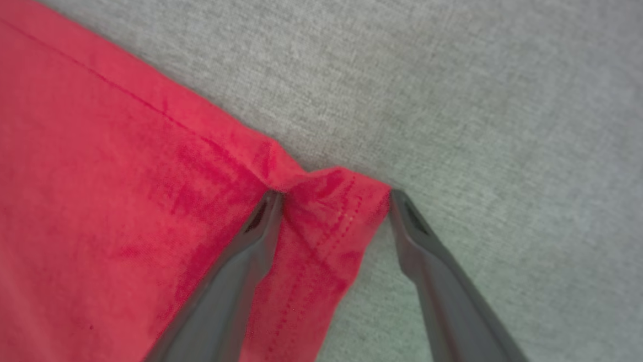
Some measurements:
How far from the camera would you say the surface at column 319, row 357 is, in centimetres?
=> The camera is 11 centimetres from the surface at column 319, row 357.
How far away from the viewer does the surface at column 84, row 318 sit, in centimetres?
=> That's 10 centimetres.
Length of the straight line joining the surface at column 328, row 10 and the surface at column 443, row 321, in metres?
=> approx 0.09 metres
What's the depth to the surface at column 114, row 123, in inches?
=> It's roughly 4 inches from the lens.
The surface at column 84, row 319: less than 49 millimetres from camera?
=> No.
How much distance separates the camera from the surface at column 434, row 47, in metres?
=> Roughly 0.08 metres.
